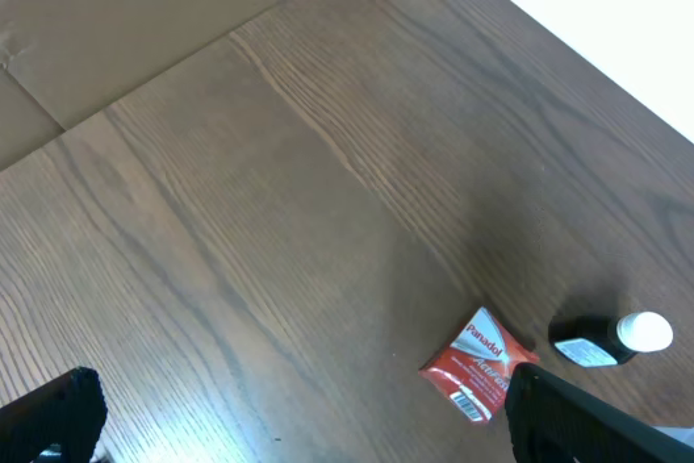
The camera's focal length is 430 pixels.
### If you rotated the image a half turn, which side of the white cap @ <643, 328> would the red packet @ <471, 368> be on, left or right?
right

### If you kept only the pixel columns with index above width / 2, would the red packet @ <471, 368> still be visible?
yes

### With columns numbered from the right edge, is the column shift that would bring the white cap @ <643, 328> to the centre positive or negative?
positive

